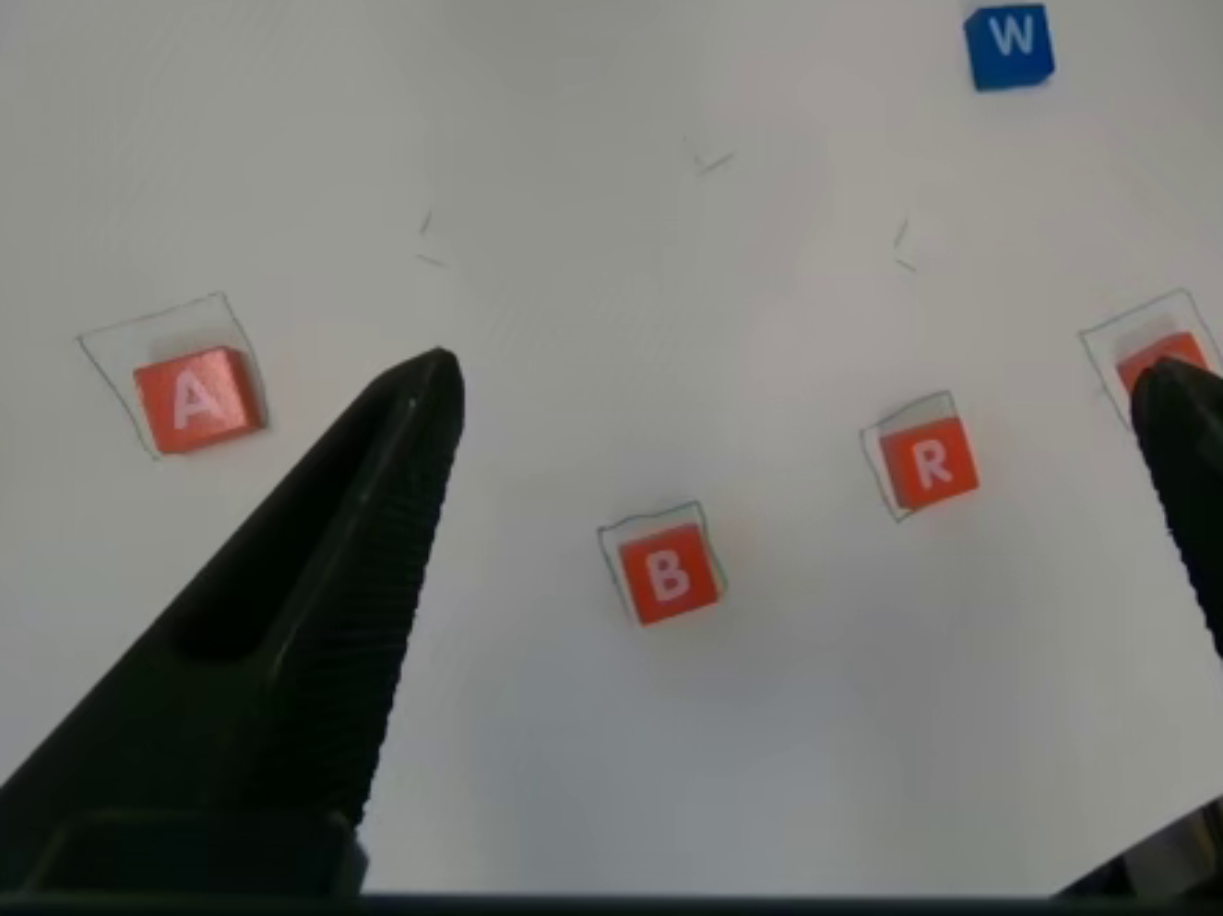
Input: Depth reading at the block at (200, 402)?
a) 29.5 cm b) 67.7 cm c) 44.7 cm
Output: a
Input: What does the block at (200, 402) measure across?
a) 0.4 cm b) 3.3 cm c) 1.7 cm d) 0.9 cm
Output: b
